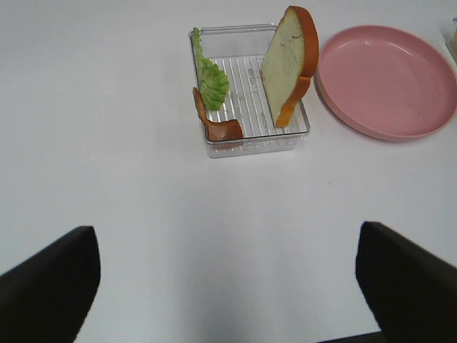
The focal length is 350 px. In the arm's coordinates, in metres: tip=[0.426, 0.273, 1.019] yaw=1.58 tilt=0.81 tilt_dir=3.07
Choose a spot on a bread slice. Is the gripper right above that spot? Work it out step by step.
Bread slice: at (289, 66)
Going straight down, the gripper lands at: (197, 300)
Gap right in the image ≈ 0.098 m
Gap up in the image ≈ 0.262 m
Image right, in the arm's axes = (cos(yaw), sin(yaw)) = (cos(1.58), sin(1.58)) = (-0.009, 1.000)
Image up, in the arm's axes = (-sin(yaw), cos(yaw)) = (-1.000, -0.009)
Move = gap right × image right + gap up × image up = 0.098 × (-0.009, 1.000) + 0.262 × (-1.000, -0.009) = (-0.263, 0.096) m
Goal = tip + move = (0.426, 0.273) + (-0.263, 0.096) = (0.163, 0.369) m
Length of the move = √((-0.263)² + 0.096²) = 0.280 m
Lined up (within 0.02 m)? 0.280 ≥ 0.02, so no
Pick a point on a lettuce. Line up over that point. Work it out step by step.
Lettuce: at (215, 85)
Going straight down, the gripper lands at: (197, 300)
Gap right in the image ≈ 0.014 m
Gap up in the image ≈ 0.288 m
Image right, in the arm's axes = (cos(yaw), sin(yaw)) = (cos(1.58), sin(1.58)) = (-0.009, 1.000)
Image up, in the arm's axes = (-sin(yaw), cos(yaw)) = (-1.000, -0.009)
Move = gap right × image right + gap up × image up = 0.014 × (-0.009, 1.000) + 0.288 × (-1.000, -0.009) = (-0.288, 0.011) m
Goal = tip + move = (0.426, 0.273) + (-0.288, 0.011) = (0.138, 0.284) m
Length of the move = √((-0.288)² + 0.011²) = 0.288 m
Lined up to begin with (within 0.02 m)? 0.288 ≥ 0.02, so no
